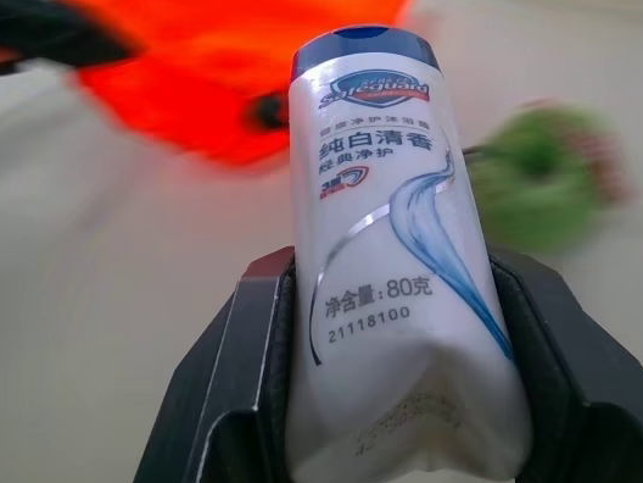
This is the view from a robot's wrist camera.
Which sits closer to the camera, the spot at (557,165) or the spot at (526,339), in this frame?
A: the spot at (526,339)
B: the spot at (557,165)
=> A
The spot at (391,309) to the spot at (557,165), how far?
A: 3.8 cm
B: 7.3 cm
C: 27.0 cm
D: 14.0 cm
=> D
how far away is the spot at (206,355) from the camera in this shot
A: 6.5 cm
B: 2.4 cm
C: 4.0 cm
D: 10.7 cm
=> A
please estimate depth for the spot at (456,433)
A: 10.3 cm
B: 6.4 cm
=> B
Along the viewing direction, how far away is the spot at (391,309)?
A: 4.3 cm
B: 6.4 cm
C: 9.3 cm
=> B
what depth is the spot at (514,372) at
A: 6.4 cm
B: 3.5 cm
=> A
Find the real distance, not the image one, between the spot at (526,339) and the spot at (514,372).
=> 0.5 cm
